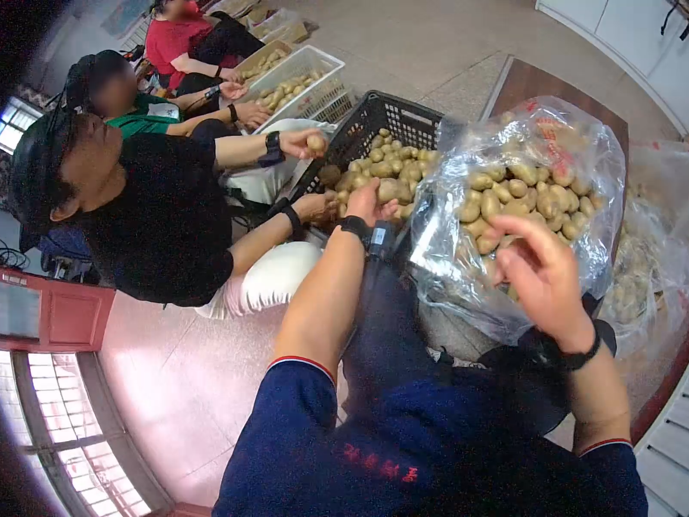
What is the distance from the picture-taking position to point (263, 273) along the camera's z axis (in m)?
0.542

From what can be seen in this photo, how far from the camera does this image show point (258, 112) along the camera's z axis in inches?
33.13

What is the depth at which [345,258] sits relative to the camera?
410mm

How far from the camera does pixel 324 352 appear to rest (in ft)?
1.086

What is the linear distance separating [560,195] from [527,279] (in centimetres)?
46.4

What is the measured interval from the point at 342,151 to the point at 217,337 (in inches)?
37.27

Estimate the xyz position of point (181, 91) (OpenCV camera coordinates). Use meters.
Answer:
(-0.954, -0.919, 1.052)

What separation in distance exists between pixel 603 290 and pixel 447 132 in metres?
0.551

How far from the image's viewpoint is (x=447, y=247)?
54.0 centimetres

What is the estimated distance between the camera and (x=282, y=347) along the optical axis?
33.2 centimetres

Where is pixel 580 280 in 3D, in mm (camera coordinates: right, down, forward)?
(502, 46, 398)

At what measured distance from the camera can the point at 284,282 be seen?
517mm

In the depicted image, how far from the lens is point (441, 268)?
0.529 metres

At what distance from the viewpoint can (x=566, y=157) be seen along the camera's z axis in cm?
42.3

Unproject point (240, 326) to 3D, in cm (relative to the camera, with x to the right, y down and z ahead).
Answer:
(-45.4, 28.6, 105.5)
